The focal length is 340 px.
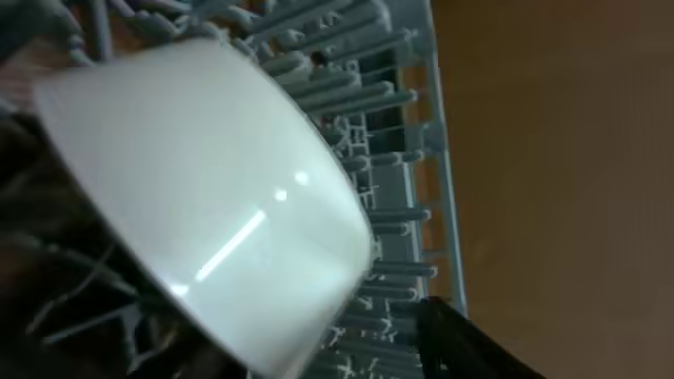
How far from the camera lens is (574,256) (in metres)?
0.480

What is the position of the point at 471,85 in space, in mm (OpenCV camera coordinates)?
(216, -161, 536)

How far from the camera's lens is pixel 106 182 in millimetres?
65

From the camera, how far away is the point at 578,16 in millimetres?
455

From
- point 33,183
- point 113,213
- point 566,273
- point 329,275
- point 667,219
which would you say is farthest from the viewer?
point 566,273

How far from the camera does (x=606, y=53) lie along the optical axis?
443 millimetres

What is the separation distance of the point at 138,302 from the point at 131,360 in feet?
0.084

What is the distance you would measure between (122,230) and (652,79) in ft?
1.910

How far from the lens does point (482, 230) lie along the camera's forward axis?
541 mm

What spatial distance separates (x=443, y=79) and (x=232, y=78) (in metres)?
0.534

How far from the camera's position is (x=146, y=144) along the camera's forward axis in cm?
7.0

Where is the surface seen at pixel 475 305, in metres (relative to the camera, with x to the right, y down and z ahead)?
(0.231, 0.193, 0.556)

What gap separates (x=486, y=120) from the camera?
52.8 cm

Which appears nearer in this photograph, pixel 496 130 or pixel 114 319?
pixel 114 319

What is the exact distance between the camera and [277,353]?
0.259 feet

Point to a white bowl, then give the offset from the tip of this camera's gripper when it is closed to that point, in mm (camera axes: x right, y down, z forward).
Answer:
(212, 179), offset (-26, -37, -20)

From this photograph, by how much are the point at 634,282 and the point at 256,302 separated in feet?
1.861

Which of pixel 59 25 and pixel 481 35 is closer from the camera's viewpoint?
pixel 59 25
